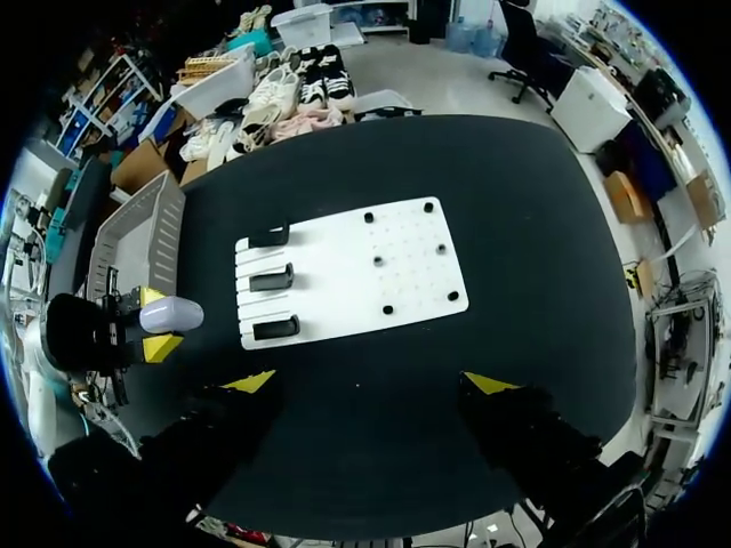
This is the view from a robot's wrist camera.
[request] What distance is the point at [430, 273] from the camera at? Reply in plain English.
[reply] The point at [430, 273] sits 11.4 inches from the camera.
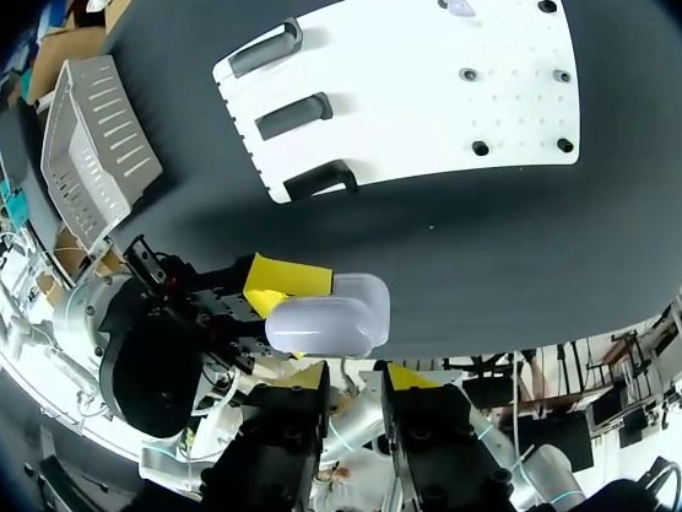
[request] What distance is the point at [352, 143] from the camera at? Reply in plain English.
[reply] The point at [352, 143] sits 7.9 inches from the camera.
